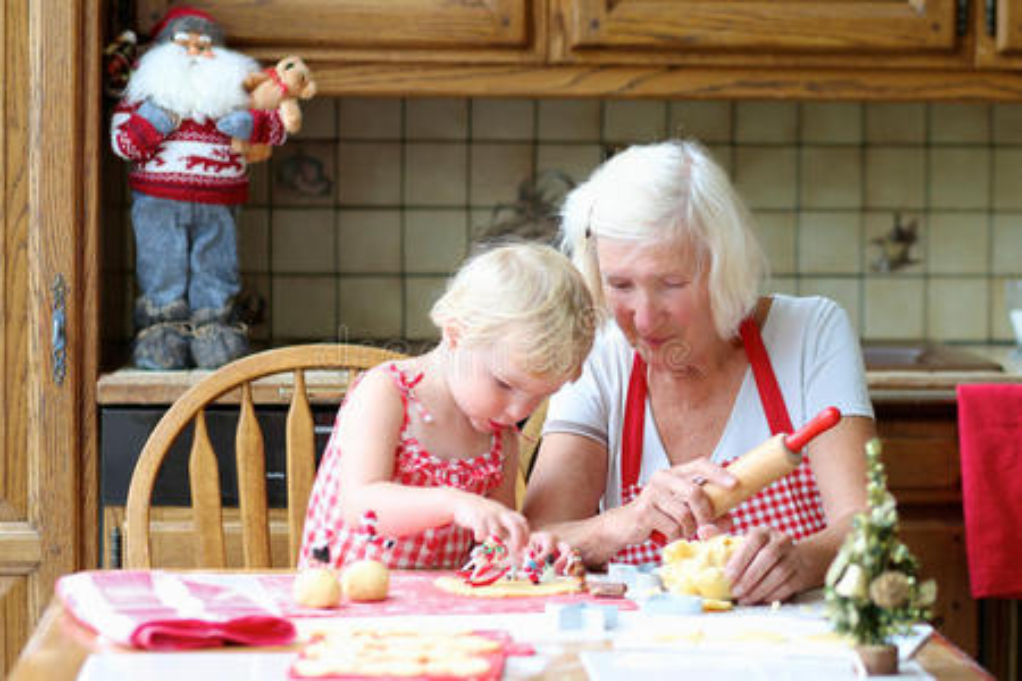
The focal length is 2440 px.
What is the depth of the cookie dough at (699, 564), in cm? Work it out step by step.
Endpoints: (661, 555), (733, 555)
True size: about 7.9 cm
Size in the image = 733 - 661 = 72 px
Depth = focal length * true size / size in the image = 2440 * 7.9 / 72 = 267.7 cm
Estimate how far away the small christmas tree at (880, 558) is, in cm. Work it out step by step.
Endpoints: (873, 439), (888, 674)
True size: about 20.4 cm
Size in the image = sqrt((888 - 873)^2 + (674 - 439)^2) = 235 px
Depth = focal length * true size / size in the image = 2440 * 20.4 / 235 = 211.8 cm
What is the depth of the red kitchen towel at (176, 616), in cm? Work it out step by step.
Endpoints: (65, 610), (278, 611)
True size: about 21.8 cm
Size in the image = sqrt((278 - 65)^2 + (611 - 610)^2) = 213 px
Depth = focal length * true size / size in the image = 2440 * 21.8 / 213 = 249.7 cm
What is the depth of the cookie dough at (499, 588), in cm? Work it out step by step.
Endpoints: (435, 586), (582, 588)
True size: about 16.3 cm
Size in the image = sqrt((582 - 435)^2 + (588 - 586)^2) = 147 px
Depth = focal length * true size / size in the image = 2440 * 16.3 / 147 = 270.6 cm
